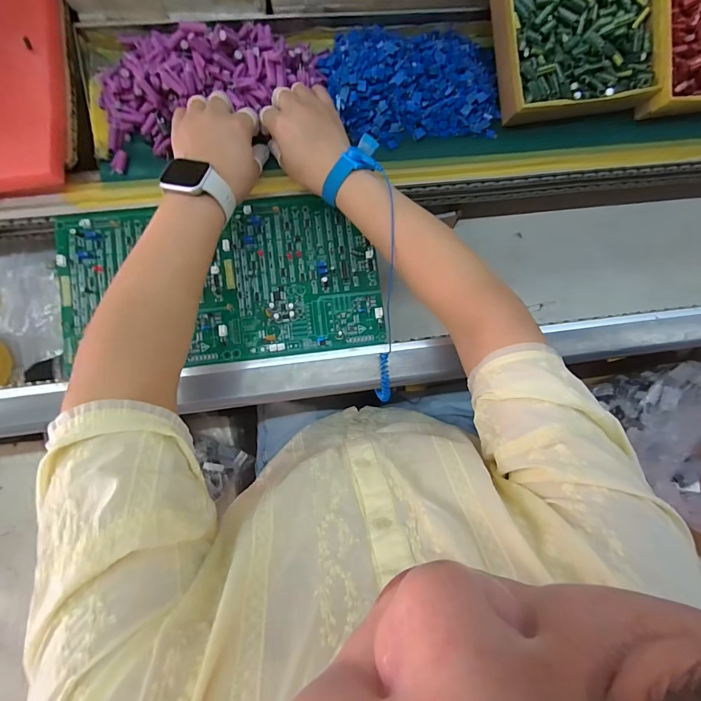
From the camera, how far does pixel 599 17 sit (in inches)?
16.66

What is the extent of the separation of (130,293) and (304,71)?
0.333m

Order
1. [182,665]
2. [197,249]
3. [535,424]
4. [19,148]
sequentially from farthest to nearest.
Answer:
[19,148] > [197,249] > [535,424] > [182,665]

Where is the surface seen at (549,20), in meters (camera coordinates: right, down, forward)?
(0.226, -0.368, 0.422)

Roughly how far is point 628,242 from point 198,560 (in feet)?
2.297

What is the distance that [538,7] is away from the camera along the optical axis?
415 mm

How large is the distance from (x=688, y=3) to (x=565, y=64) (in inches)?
5.94

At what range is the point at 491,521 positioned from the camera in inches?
9.33

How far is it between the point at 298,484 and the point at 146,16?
1.897 ft

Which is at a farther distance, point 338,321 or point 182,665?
point 338,321

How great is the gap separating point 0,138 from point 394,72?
1.395 ft

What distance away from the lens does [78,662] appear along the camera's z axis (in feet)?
0.630

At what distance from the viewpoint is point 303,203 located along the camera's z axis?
0.466 metres

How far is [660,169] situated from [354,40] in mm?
415

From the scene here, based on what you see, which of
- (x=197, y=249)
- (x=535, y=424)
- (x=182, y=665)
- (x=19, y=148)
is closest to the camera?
(x=182, y=665)

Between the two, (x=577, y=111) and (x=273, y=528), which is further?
(x=577, y=111)

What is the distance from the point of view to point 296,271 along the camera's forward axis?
1.489ft

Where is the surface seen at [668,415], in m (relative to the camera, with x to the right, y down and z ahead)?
(0.468, 0.097, 0.502)

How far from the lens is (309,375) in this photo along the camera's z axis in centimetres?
42.7

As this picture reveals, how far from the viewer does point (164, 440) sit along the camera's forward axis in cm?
29.6

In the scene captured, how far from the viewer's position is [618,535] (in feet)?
0.660

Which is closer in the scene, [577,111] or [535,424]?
[535,424]

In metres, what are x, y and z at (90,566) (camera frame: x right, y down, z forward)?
(-0.142, 0.121, 0.214)
